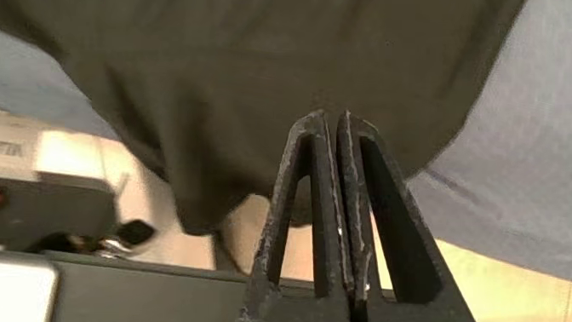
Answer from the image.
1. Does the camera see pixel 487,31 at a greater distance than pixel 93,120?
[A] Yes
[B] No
B
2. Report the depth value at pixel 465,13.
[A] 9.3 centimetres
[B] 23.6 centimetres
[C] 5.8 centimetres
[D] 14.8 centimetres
B
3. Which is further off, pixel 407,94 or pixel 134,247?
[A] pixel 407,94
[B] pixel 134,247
B
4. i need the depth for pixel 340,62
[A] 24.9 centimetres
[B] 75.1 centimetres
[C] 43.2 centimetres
A
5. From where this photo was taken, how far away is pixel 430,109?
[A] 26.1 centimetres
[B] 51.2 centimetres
A
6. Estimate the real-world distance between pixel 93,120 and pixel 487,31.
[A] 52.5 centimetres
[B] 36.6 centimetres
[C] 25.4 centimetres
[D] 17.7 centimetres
C
